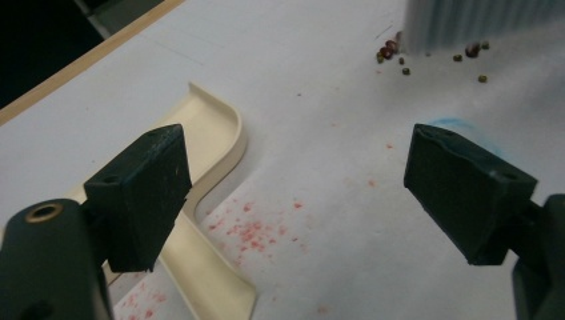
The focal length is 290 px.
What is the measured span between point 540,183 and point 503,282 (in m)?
0.058

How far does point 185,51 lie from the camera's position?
317mm

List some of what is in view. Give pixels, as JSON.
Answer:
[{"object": "grey bristles", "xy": [479, 24]}]

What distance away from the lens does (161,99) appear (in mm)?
276

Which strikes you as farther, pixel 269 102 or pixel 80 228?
pixel 269 102

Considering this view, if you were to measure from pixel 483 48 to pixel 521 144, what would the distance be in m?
0.088

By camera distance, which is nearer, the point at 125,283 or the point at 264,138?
the point at 125,283

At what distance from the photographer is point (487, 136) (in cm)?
17.0

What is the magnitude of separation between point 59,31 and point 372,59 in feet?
5.484

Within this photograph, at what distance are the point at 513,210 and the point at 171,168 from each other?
8.9 cm

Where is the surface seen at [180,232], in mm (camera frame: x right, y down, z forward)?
(-64, 45, 181)

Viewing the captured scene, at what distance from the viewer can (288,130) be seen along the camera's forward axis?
0.212m

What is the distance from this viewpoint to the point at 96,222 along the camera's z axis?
0.070 metres

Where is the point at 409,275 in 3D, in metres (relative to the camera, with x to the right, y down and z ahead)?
(0.061, 0.056, 0.139)

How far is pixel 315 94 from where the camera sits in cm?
22.8

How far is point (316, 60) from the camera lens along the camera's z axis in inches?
9.87

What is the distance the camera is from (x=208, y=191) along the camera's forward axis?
0.633 feet

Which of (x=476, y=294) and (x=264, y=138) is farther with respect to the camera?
(x=264, y=138)
